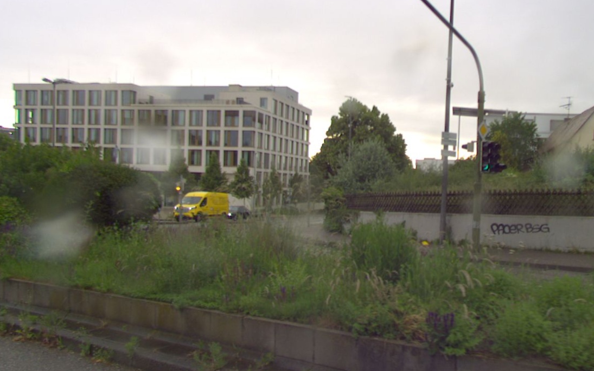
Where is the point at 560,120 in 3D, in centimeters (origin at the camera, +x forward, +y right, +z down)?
(7073, 3619, -879)

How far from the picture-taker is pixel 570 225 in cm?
1406

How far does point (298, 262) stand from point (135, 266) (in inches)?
76.4

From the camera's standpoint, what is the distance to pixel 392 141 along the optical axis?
52705 millimetres

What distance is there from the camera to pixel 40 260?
834cm

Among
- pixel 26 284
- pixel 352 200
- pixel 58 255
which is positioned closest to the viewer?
pixel 26 284

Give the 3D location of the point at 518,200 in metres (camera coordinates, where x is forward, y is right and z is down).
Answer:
(15.52, 6.64, 0.44)

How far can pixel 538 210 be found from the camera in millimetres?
14851

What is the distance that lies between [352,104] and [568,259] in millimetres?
39363

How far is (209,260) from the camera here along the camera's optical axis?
614 centimetres

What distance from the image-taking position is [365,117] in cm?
4851

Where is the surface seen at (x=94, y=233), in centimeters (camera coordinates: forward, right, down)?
(928, -325, 76)

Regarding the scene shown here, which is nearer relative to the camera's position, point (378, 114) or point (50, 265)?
point (50, 265)

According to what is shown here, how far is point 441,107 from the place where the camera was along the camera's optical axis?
676 inches

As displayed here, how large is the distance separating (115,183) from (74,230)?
1264 mm

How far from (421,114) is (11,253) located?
12.5 meters

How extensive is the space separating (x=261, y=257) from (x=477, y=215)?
464 inches

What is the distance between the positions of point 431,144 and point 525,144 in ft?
168

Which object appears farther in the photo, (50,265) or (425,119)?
(425,119)

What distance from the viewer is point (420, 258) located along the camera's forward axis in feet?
16.1

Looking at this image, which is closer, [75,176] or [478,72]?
[75,176]

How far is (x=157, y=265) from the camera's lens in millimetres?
6663

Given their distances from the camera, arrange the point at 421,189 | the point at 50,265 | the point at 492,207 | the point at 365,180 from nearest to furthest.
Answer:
1. the point at 50,265
2. the point at 492,207
3. the point at 421,189
4. the point at 365,180
